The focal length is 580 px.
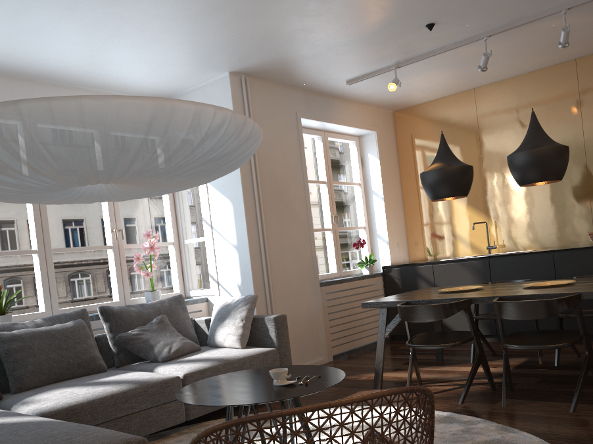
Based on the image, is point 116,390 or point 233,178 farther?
point 233,178

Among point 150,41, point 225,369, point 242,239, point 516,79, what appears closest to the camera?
point 225,369

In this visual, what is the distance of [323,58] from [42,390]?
11.5ft

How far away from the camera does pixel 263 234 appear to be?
533cm

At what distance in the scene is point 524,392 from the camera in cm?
386

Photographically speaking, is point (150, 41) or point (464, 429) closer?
point (464, 429)

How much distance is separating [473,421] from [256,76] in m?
3.58

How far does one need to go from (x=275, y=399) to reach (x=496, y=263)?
408 cm

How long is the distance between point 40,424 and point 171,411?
110 centimetres

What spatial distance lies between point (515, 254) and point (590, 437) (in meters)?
3.09

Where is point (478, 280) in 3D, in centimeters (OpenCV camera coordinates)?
(189, 61, 604)

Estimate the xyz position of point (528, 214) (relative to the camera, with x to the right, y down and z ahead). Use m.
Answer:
(2.53, -0.08, 6.41)

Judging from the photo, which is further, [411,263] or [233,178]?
[411,263]

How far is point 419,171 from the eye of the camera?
7.23 m

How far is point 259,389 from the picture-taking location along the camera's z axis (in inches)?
105

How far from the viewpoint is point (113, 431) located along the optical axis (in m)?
2.41

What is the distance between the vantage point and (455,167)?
446 cm

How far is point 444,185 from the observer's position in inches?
177

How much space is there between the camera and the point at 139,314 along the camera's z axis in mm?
4538

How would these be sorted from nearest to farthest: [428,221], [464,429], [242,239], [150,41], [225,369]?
[464,429], [225,369], [150,41], [242,239], [428,221]

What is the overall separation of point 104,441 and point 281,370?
89 cm

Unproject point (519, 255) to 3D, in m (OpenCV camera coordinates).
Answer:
(2.22, 0.33, 5.79)

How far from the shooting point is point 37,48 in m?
4.29
